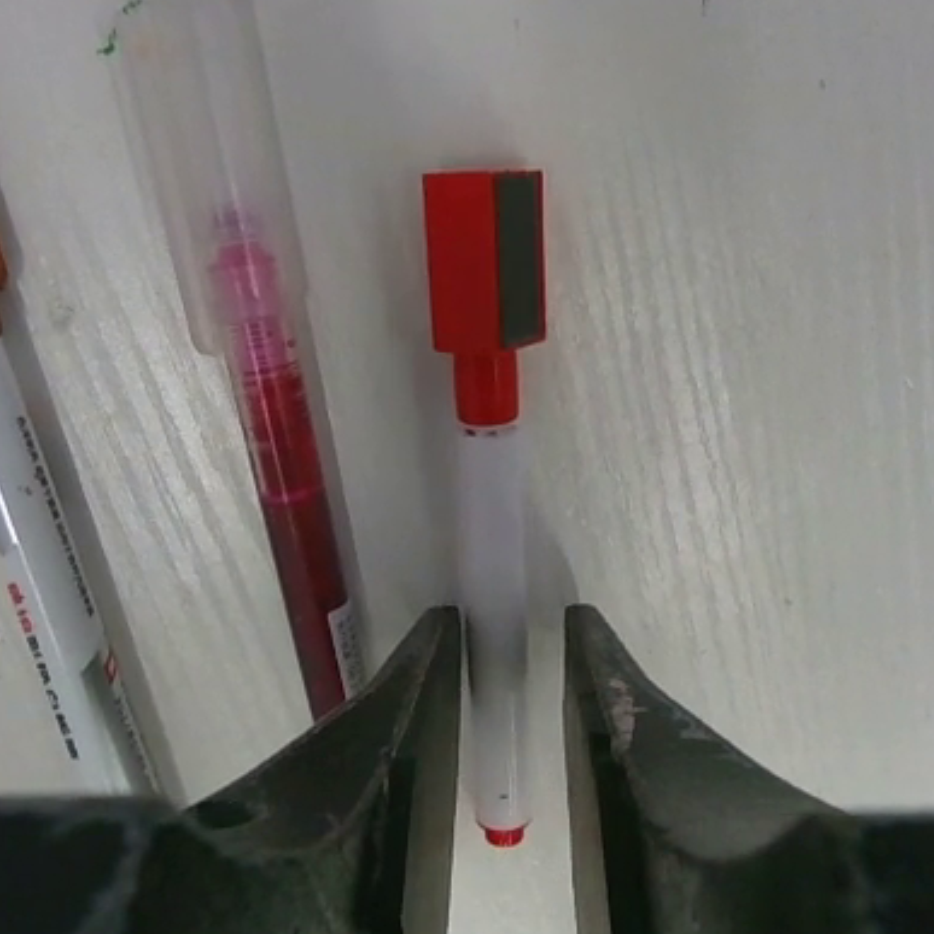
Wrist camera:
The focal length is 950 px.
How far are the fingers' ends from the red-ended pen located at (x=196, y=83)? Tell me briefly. Around 3.5in to the red-ended pen located at (x=196, y=83).
